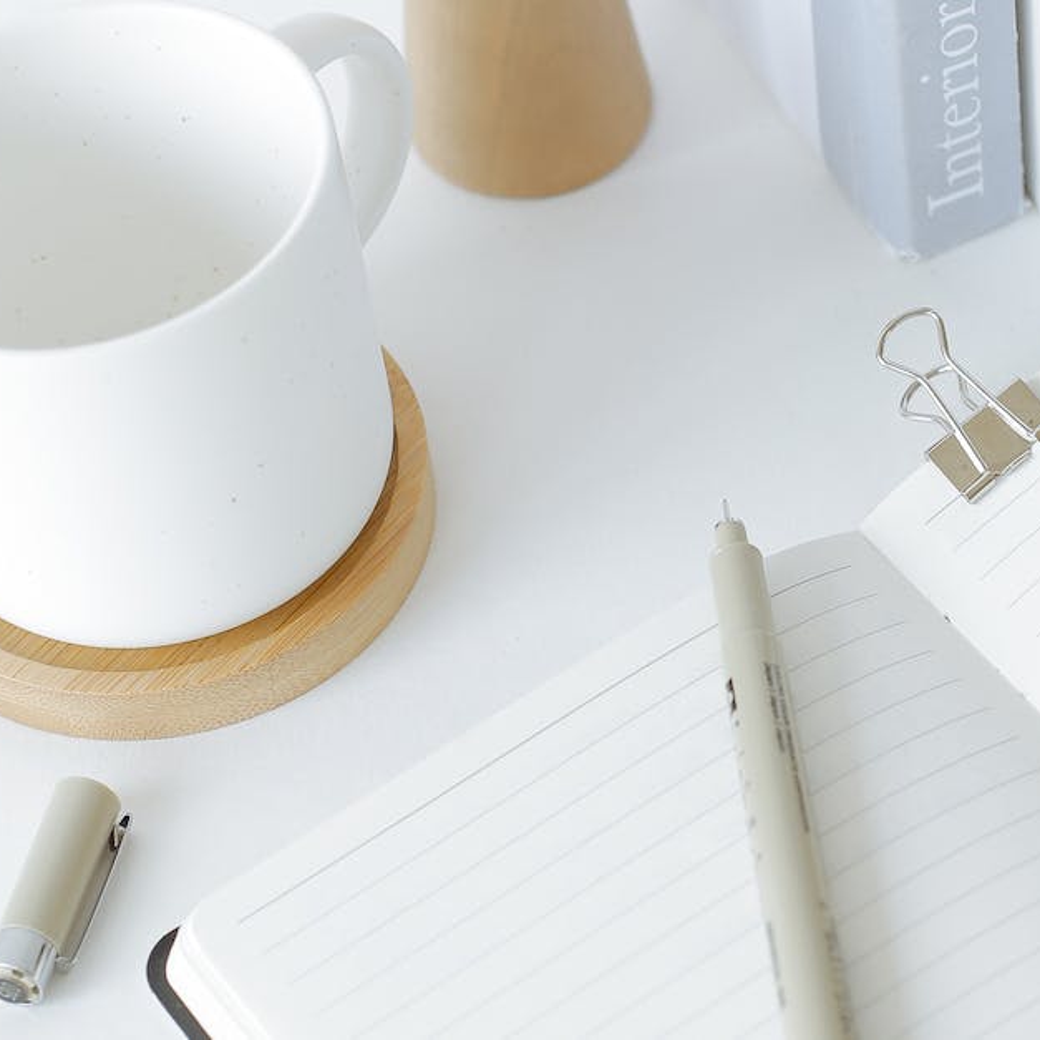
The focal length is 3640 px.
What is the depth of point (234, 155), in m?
0.654
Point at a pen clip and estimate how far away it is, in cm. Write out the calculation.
Location: (92, 894)
Opposite edges: (62, 969), (128, 813)
Apparent size = √((128 - 62)² + (969 - 813)²) = 169 px
Real size ≈ 2.9 cm
Distance = focal length × real size / apparent size = 3640 × 2.9 / 169 = 62.5 cm
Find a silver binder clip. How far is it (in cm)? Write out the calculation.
Location: (981, 427)
Opposite edges: (884, 325), (1017, 465)
Apparent size = √((1017 - 884)² + (465 - 325)²) = 193 px
Real size ≈ 3.3 cm
Distance = focal length × real size / apparent size = 3640 × 3.3 / 193 = 62.2 cm
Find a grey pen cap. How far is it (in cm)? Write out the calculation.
Location: (55, 891)
Opposite edges: (9, 1001), (102, 783)
Apparent size = √((102 - 9)² + (1001 - 783)²) = 237 px
Real size ≈ 4.0 cm
Distance = focal length × real size / apparent size = 3640 × 4.0 / 237 = 61.4 cm
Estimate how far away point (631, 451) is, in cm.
68.5
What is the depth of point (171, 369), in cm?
58.3
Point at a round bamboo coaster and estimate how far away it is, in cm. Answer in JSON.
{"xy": [173, 667], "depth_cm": 63.7}
